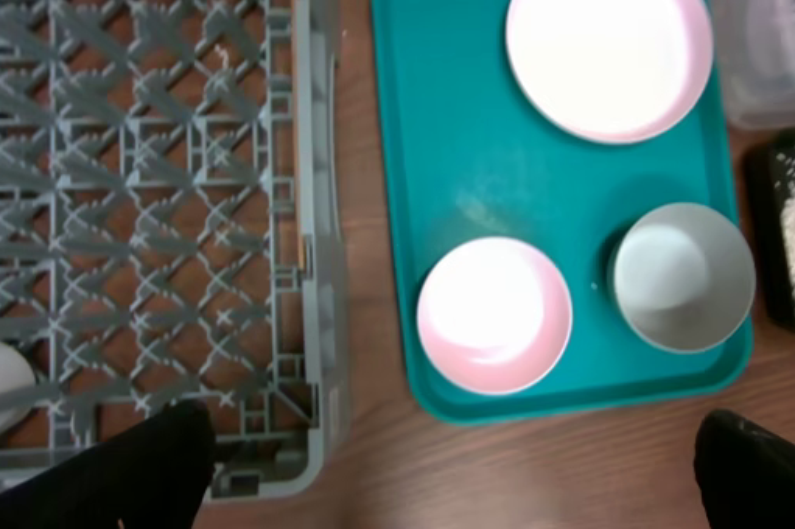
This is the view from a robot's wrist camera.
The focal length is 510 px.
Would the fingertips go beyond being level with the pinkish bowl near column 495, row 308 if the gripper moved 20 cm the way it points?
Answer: No
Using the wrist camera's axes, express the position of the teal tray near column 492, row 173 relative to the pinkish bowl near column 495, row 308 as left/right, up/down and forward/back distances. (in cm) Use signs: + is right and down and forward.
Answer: (-0.2, -11.7, +0.7)
